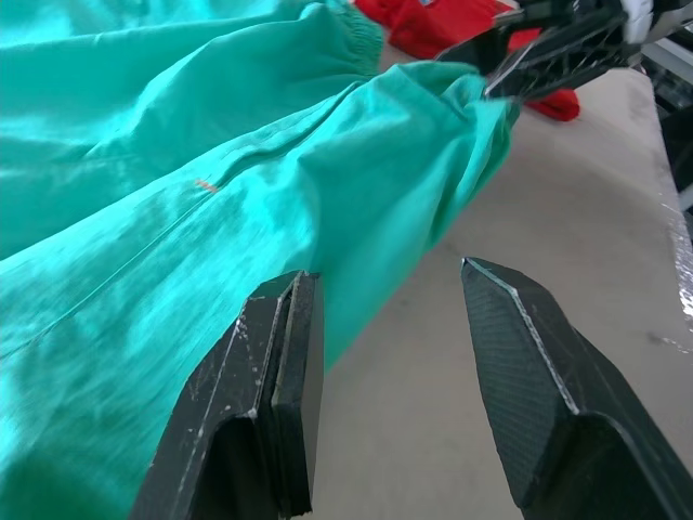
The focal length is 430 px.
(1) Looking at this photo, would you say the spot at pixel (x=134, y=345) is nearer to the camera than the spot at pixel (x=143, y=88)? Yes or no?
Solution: yes
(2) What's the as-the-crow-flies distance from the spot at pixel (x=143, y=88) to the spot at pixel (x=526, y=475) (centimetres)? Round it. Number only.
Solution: 20
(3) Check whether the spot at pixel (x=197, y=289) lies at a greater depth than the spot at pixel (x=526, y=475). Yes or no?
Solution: yes
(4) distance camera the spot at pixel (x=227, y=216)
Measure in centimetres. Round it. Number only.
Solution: 12
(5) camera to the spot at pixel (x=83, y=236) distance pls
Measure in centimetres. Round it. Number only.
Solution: 11
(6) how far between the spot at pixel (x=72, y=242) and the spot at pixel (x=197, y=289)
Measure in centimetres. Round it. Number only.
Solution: 4
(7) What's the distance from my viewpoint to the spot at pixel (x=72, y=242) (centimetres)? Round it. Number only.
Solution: 11
